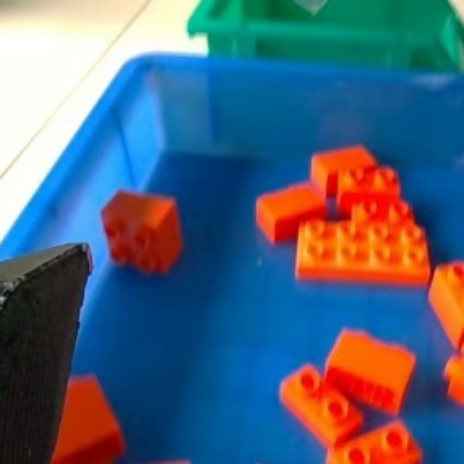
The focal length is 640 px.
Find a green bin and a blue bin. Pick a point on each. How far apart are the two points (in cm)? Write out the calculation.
Green bin: at (388, 18), depth ~ 45.2 cm
Blue bin: at (190, 348), depth ~ 26.2 cm
Offset across the image ~ 23.0 cm
Depth offset = 45.2 - 26.2 = 19.0 cm
Total distance = sqrt(offset across the image**2 + depth offset**2) = sqrt(23.0**2 + 19.0**2) = 29.8 cm
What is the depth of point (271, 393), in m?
0.246
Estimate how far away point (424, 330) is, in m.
0.269
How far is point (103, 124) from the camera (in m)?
0.293
